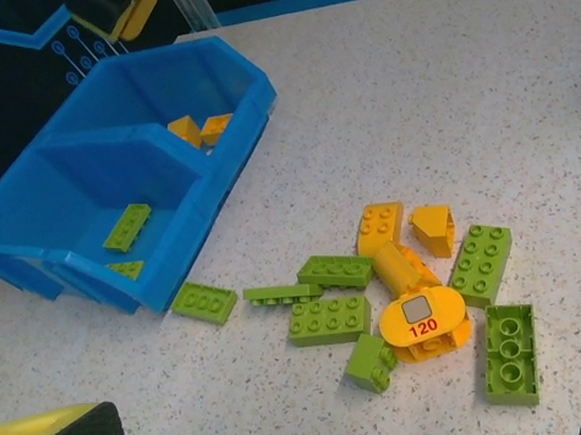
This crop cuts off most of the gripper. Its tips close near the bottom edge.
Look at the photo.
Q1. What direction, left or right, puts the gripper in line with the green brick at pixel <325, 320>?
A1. From what I can see, left.

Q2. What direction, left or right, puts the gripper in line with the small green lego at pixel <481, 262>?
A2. From what I can see, right.

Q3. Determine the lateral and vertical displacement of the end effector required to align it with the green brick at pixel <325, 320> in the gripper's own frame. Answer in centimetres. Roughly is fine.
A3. The sideways and vertical offset from the gripper's axis to the green brick at pixel <325, 320> is 2 centimetres to the left and 15 centimetres down.

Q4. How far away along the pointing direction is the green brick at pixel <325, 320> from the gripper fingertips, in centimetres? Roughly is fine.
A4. I'd say 25 centimetres.

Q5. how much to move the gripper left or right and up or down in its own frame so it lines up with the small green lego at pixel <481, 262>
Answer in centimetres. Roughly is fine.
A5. You'd move 10 centimetres to the right and 10 centimetres down.

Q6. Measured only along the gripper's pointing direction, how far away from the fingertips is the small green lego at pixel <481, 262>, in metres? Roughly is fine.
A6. Looks like 0.25 metres.

